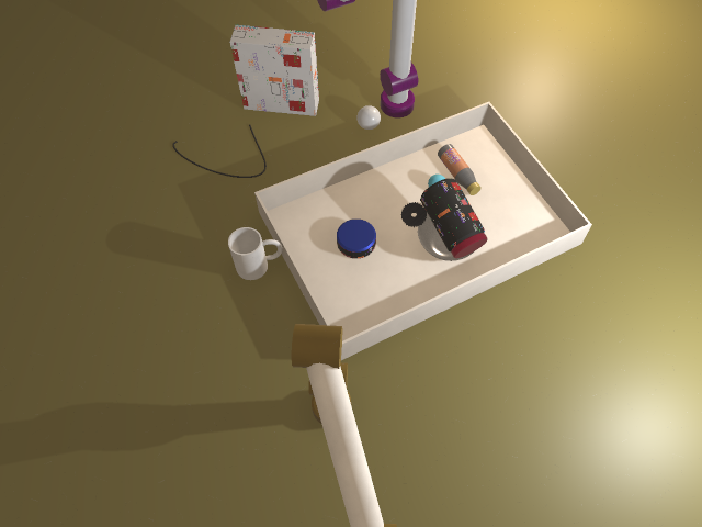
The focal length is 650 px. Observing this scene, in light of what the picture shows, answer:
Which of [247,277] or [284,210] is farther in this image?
[284,210]

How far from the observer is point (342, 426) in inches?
32.96

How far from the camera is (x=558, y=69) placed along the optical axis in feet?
5.56

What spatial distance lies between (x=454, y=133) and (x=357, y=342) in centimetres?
61.5

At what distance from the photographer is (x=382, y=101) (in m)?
1.59

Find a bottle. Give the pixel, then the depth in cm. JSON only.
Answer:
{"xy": [459, 168], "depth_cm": 146.7}

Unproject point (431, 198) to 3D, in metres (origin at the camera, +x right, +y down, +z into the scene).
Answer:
(0.164, -0.133, 1.310)

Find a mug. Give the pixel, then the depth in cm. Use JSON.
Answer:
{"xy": [253, 260], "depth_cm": 131.2}

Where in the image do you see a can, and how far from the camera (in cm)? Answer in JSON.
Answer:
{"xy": [355, 238], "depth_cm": 137.7}

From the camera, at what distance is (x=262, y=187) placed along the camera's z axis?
1.50 m

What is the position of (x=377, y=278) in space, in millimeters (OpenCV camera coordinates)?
(57, 31, 1367)

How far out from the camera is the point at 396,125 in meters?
1.59

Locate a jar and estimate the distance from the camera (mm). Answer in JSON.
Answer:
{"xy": [453, 217], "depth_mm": 1286}

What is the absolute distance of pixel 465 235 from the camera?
1274mm

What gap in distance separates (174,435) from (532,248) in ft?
2.69

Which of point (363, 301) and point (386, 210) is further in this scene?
point (386, 210)

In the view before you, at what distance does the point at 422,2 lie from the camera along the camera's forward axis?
6.013 ft

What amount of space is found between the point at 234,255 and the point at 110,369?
0.32 meters

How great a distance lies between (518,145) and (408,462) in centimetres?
76.1

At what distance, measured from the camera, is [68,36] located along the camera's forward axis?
1.76 meters
